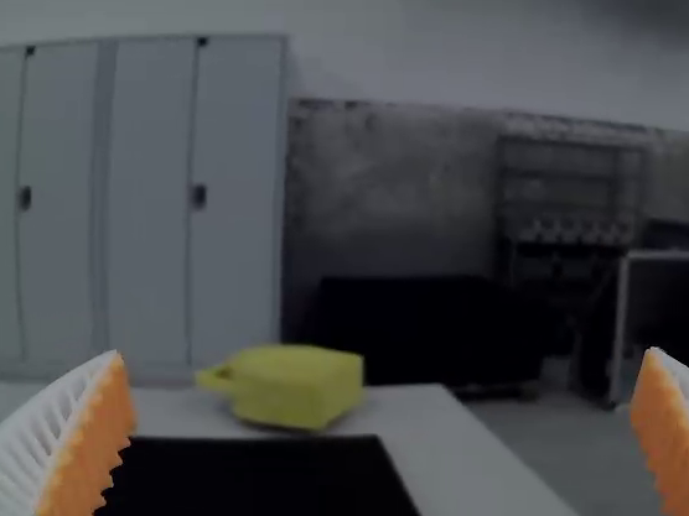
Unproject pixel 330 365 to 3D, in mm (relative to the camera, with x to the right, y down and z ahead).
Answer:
(-21, 159, 1008)

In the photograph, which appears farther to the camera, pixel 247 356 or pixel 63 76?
pixel 63 76

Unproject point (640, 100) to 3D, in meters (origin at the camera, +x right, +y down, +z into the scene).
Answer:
(1.989, -1.074, 4.153)

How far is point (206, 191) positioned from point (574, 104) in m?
2.36

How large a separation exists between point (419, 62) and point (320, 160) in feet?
2.74

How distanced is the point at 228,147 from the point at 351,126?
0.87 meters

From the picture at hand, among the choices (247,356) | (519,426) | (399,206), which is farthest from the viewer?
(399,206)

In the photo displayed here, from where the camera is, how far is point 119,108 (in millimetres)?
3259

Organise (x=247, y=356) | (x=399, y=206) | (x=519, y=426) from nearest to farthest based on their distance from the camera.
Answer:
(x=247, y=356), (x=519, y=426), (x=399, y=206)

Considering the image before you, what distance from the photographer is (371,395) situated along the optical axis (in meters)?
1.17

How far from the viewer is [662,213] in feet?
14.06

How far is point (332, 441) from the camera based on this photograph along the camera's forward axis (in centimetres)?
90.7

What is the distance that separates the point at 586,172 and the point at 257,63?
2206mm

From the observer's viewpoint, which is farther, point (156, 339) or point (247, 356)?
point (156, 339)

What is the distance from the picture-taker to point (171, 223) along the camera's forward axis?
3.39 metres

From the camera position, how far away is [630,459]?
8.314ft

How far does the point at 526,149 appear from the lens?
4.08 metres

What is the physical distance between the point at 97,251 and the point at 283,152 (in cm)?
109.8

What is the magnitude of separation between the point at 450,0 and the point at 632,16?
1341mm

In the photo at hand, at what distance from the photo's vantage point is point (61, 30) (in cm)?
348.8

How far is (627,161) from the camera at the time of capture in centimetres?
418.8

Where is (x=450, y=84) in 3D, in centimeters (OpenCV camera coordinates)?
(62.9, -104.2, 397.3)
